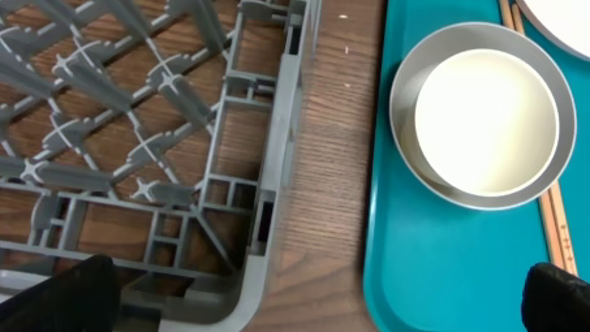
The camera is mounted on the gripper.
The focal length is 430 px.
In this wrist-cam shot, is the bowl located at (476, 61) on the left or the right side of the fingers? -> right
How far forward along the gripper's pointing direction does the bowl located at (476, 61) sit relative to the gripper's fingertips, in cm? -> 14.5
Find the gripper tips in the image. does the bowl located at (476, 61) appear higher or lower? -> higher
